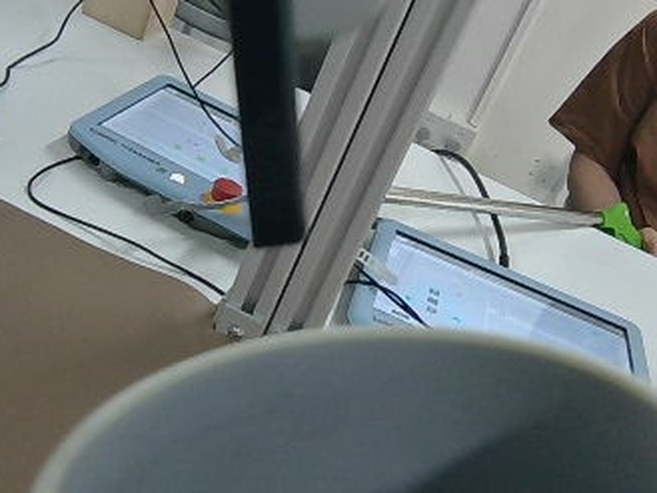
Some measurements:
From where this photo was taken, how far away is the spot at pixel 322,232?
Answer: 54.5 cm.
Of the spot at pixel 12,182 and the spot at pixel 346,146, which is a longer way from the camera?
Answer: The spot at pixel 12,182.
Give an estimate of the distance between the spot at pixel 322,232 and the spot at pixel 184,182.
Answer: 36.9 cm.
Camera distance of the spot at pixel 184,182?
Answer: 88.4 cm.
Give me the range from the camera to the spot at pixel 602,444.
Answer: 13.5 cm.
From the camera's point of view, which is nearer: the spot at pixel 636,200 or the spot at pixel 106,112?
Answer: The spot at pixel 106,112.
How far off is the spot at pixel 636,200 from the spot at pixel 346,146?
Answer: 116.7 cm.
